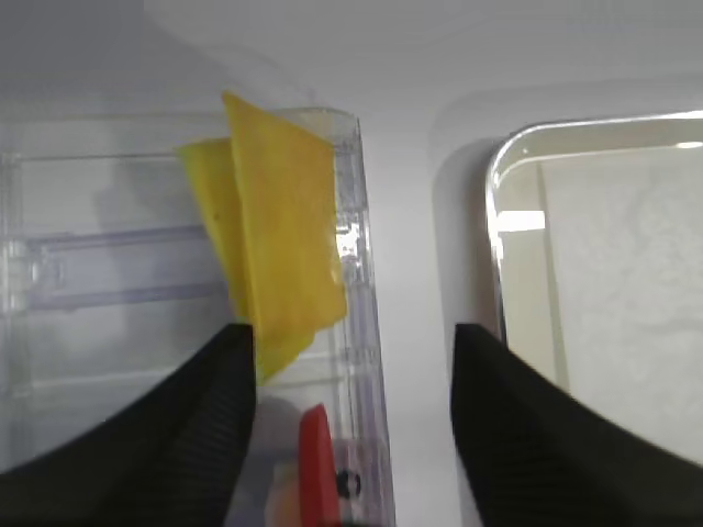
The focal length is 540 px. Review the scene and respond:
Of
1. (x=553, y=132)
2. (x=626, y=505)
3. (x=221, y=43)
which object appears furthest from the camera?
(x=221, y=43)

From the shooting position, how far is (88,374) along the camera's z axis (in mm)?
263

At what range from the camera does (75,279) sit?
26.6cm

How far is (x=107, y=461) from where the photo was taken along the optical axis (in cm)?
6.6

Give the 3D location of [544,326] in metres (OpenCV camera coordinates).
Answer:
(0.092, 0.042, 0.260)

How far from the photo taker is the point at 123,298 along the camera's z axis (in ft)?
0.870

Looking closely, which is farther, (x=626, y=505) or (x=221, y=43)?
(x=221, y=43)

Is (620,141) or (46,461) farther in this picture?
(620,141)

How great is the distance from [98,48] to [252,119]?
13.3 centimetres

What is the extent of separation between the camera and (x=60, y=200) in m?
0.269

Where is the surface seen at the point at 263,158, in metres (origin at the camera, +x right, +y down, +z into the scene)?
(-0.032, -0.029, 0.193)

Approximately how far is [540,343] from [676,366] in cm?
6.4

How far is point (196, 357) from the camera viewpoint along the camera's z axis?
99 millimetres

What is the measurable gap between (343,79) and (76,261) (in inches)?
6.29

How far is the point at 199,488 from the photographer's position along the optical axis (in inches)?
3.21

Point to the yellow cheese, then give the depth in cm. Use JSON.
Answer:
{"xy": [280, 264], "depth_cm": 19.2}

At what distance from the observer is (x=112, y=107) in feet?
0.890

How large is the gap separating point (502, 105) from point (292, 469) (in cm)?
20.3
